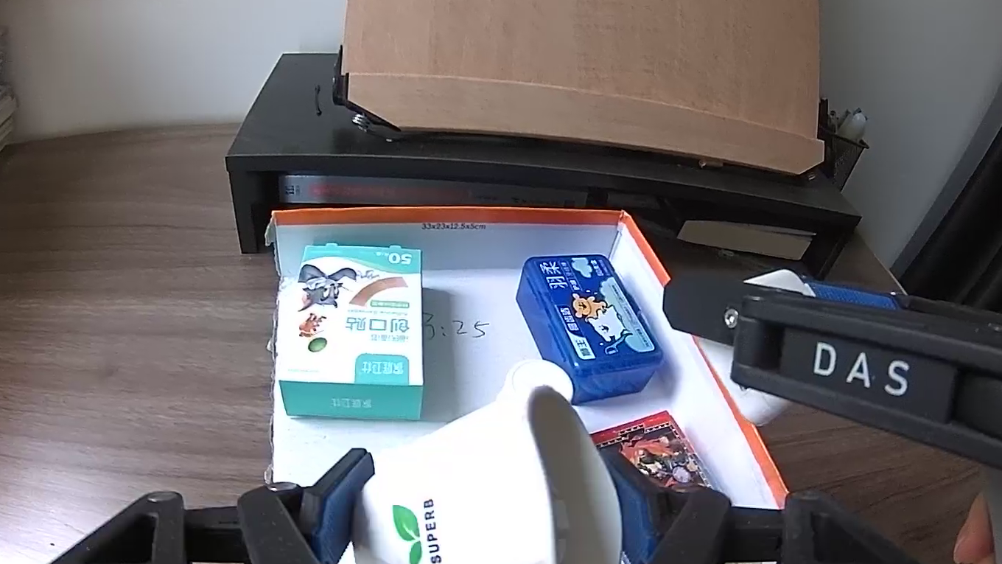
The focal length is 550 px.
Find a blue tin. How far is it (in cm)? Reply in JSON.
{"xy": [583, 321], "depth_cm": 29.9}
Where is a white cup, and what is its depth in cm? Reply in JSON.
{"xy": [497, 512], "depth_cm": 9.9}
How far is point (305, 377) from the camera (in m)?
0.248
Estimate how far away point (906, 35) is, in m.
0.457
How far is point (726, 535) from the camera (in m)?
0.085
